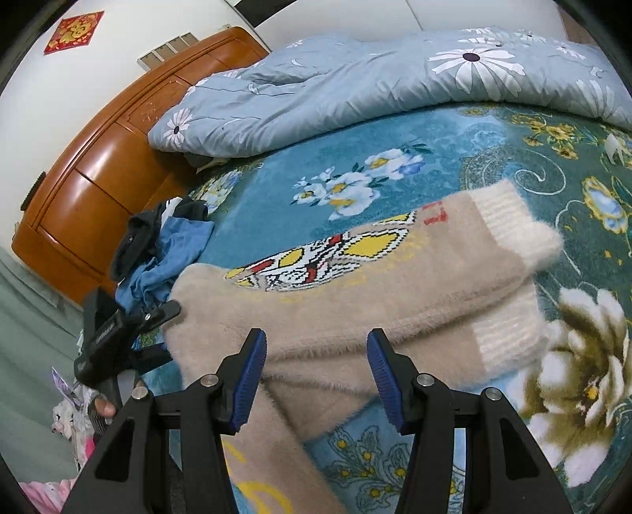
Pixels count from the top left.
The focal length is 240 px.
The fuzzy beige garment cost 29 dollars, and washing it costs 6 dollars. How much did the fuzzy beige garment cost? The fuzzy beige garment cost 29 dollars.
which of the fuzzy beige sweater at x=356, y=300 and the blue-grey daisy duvet at x=394, y=78 does the camera see from farther away Between the fuzzy beige sweater at x=356, y=300 and the blue-grey daisy duvet at x=394, y=78, the object deeper in the scene is the blue-grey daisy duvet.
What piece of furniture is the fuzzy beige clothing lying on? Bed
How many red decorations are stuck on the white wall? Just one
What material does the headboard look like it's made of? Wood
distance from camera to pixel x=473, y=349? The range from the camera to pixel x=473, y=349 is 13.4cm.
